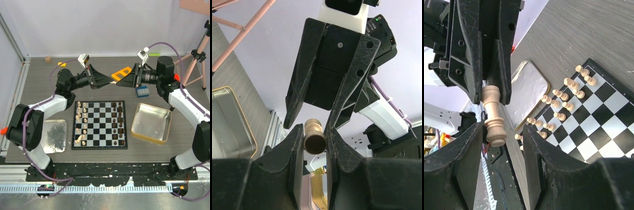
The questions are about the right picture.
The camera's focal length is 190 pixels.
(1) How far forward is the board at column 620, row 109, measured from the fingertips along where the gripper points?
Solution: 12.3cm
(2) Compared with the jaws, is the board at column 620, row 109 on the left or the right?
Solution: right
